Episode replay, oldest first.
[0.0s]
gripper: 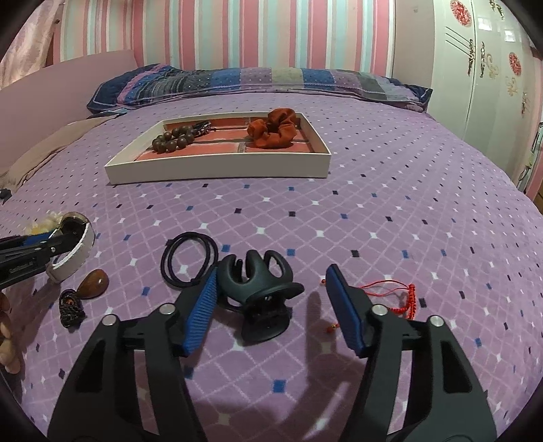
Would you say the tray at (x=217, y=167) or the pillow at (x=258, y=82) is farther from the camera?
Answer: Out of the tray at (x=217, y=167) and the pillow at (x=258, y=82), the one further from the camera is the pillow.
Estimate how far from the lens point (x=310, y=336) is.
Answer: The distance from the camera to point (x=310, y=336) is 4.4 in.
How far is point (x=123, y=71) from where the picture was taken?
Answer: From the viewpoint of this photo, point (x=123, y=71) is 43.6 in away.
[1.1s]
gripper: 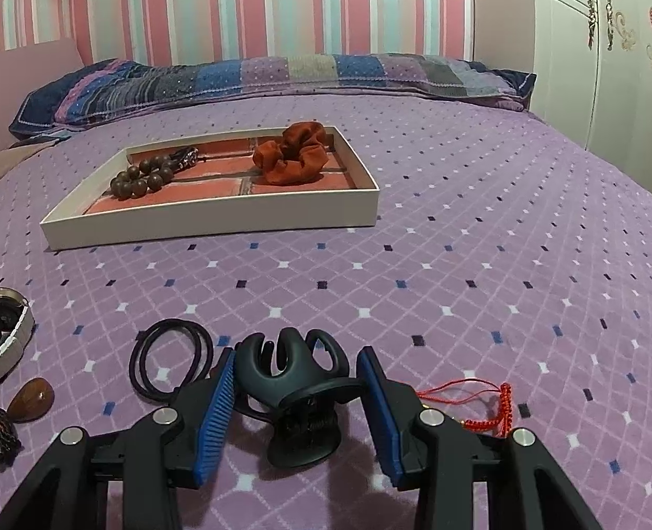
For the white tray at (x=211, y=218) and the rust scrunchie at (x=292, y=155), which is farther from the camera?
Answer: Given the white tray at (x=211, y=218) and the rust scrunchie at (x=292, y=155), the farther one from the lens is the rust scrunchie.
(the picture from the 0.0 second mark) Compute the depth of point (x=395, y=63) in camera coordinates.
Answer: The estimated depth of point (x=395, y=63) from the camera is 44.8 in.
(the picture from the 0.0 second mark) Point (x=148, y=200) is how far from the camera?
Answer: Point (x=148, y=200) sits 8.8 in from the camera.
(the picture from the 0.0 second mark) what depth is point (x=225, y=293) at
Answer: The distance between the lens and point (x=225, y=293) is 4.1 in.
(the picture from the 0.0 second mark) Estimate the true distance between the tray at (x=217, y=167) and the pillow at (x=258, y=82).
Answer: In the real scene, the tray at (x=217, y=167) and the pillow at (x=258, y=82) are separated by 36.0 in, point to point.
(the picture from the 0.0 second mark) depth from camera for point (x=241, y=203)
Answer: Looking through the camera, point (x=241, y=203) is about 8.7 in away.
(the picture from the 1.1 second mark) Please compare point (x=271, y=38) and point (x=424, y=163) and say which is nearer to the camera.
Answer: The nearer to the camera, of point (x=271, y=38) and point (x=424, y=163), is point (x=424, y=163).
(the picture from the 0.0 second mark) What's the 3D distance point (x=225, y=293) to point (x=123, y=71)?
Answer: The direct distance between point (x=225, y=293) and point (x=123, y=71) works out to 79.3 in.
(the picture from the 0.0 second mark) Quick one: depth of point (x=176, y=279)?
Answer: In camera coordinates, point (x=176, y=279) has a depth of 5.4 in.
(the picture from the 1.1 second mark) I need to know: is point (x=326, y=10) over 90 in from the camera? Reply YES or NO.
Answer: NO
